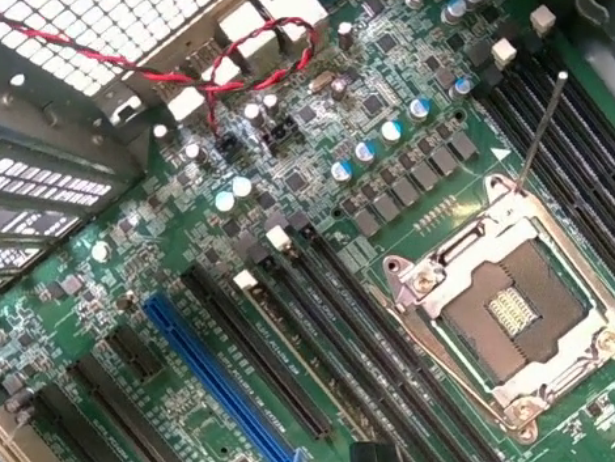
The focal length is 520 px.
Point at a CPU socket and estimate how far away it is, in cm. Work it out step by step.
Pixel: (510, 300)
Endpoints: (451, 237), (571, 389)
Apparent size = √((571 − 451)² + (389 − 237)²) = 194 px
True size ≈ 8.4 cm
Distance from the camera = focal length × true size ÷ apparent size = 520 × 8.4 ÷ 194 = 22.5 cm
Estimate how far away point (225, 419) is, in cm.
22.4
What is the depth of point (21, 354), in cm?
22.1
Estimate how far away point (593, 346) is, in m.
0.22
